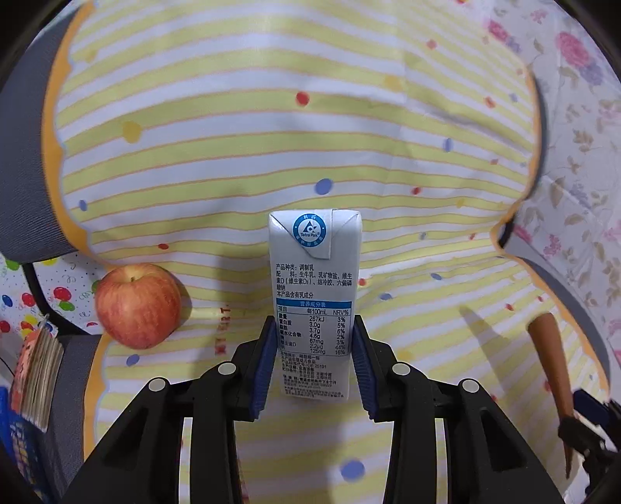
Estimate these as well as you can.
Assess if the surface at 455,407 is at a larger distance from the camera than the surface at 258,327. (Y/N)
N.
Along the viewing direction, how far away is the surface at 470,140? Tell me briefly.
Maybe 18.6 cm.
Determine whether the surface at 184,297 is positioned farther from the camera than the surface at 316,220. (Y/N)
Y.
